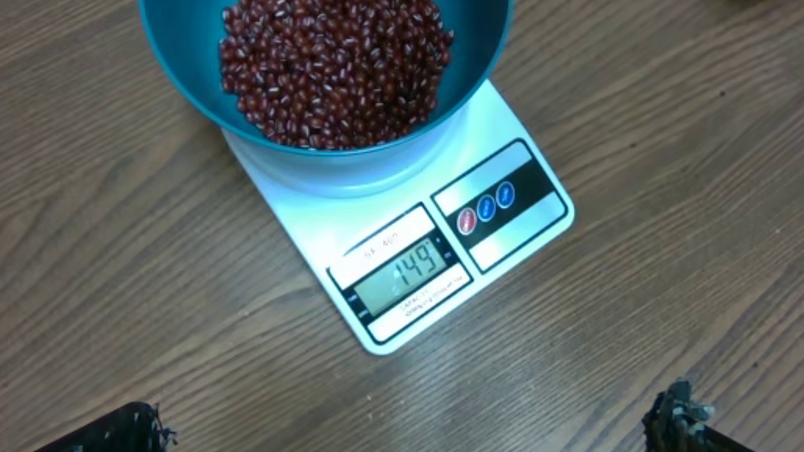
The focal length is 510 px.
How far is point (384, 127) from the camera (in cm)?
26.9
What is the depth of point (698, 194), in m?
0.331
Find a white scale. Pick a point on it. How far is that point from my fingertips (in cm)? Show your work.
Where the fingertips would meet: at (405, 433), depth ≈ 9.5 cm
White scale: at (413, 219), depth ≈ 29.3 cm
Ahead = object depth - fingertip depth = 29.3 - 9.5 = 19.8 cm
Right of the fingertips ≈ 0.3 cm
Down from the fingertips ≈ -5.3 cm
Straight-line distance = √(ahead² + right² + down²) = √(19.8² + 0.3² + (-5.3)²) = 20.5 cm
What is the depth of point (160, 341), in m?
0.293
